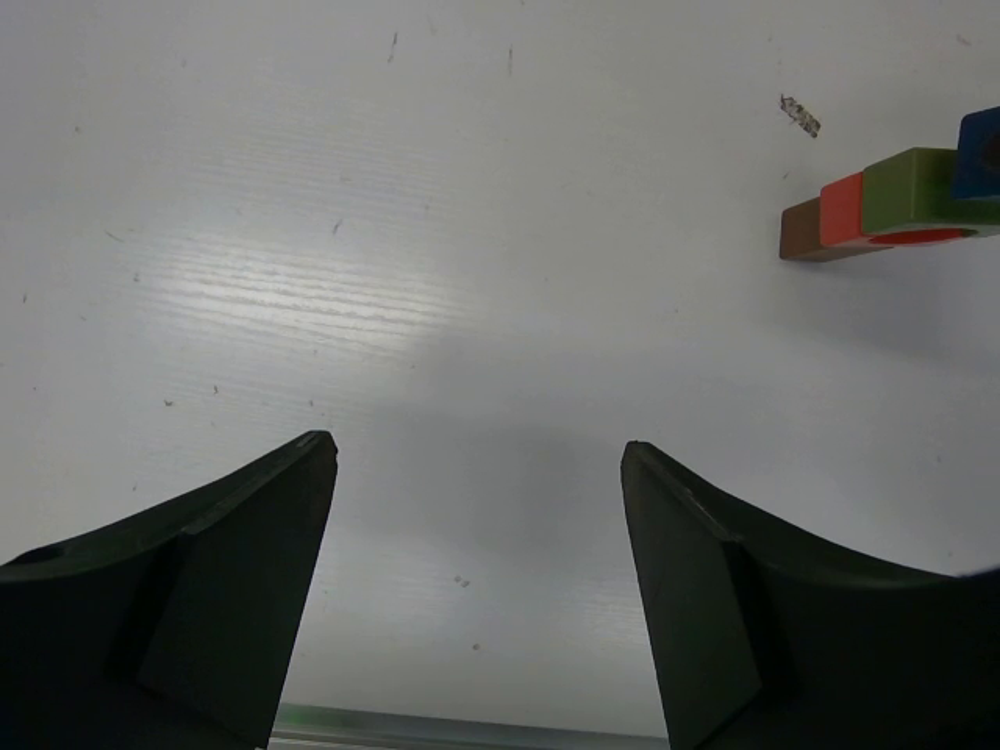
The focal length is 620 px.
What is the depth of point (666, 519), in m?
0.111
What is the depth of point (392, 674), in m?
0.353
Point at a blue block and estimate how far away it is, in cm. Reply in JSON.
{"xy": [977, 167], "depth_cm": 21.7}
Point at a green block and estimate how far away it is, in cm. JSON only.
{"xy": [903, 188], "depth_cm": 24.9}
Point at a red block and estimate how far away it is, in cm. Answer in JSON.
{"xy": [841, 196], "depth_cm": 29.1}
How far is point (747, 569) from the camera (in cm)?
7.6
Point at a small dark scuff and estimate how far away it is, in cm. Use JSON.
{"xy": [800, 116], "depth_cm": 36.1}
